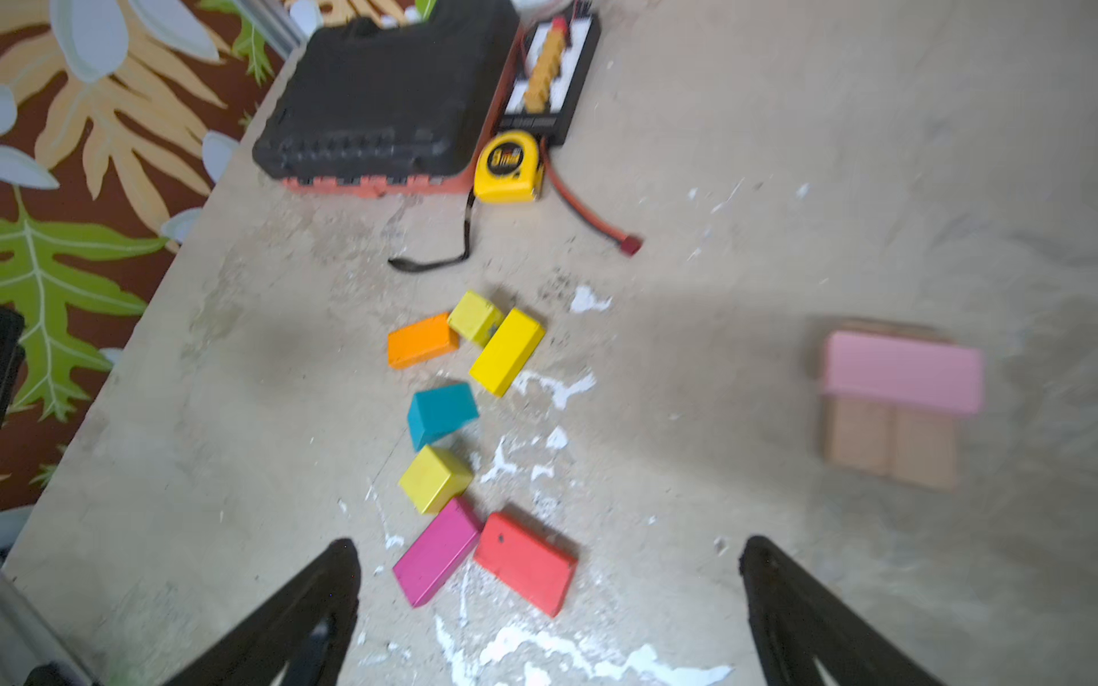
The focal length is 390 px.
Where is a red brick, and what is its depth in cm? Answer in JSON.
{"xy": [526, 561], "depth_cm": 23.2}
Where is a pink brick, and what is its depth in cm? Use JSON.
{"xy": [902, 370], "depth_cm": 18.9}
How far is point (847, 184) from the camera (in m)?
0.258
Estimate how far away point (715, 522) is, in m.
0.221
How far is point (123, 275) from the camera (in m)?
0.500
